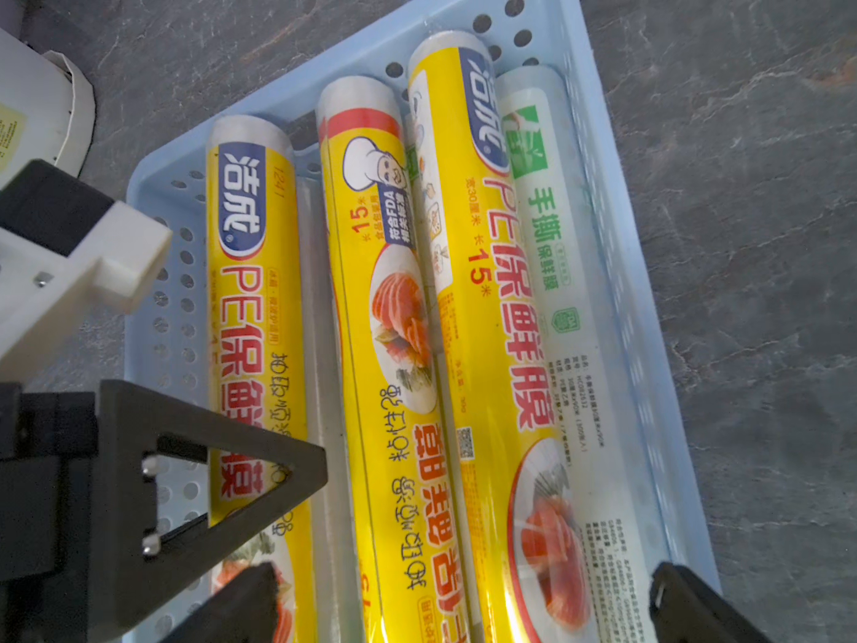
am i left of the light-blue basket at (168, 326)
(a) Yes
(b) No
b
